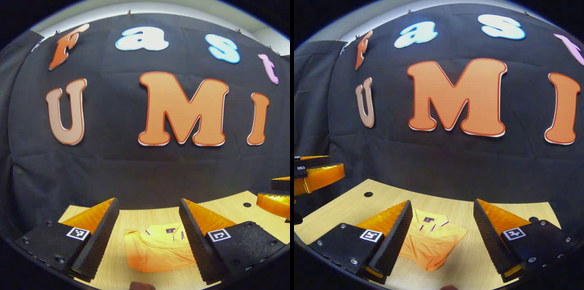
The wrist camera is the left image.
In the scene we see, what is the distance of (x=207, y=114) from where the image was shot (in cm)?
41.6

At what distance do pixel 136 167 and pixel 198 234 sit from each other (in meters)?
0.44

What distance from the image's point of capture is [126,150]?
46.8 cm

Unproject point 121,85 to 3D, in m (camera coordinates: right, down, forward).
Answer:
(-0.082, -0.227, 0.383)

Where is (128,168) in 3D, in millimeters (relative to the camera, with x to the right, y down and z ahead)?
(-64, 105, 495)

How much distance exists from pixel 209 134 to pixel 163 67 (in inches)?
12.85

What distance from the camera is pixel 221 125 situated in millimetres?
429

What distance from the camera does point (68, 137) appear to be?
1.463 feet

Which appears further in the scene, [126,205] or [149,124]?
[126,205]

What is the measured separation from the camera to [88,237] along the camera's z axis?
6.1 centimetres

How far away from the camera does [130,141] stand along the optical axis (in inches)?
18.02

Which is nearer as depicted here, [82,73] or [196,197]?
[82,73]

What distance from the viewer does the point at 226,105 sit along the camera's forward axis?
1.360 feet

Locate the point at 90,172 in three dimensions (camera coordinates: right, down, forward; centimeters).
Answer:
(-22.8, 13.2, 49.6)

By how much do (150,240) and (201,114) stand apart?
1.944ft

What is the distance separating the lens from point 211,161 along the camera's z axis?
503mm

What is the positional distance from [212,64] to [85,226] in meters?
0.59

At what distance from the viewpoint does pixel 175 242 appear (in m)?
0.36

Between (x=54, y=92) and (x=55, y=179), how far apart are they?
0.45 m

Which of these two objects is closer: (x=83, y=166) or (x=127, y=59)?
(x=127, y=59)

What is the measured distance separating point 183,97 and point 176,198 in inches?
19.73
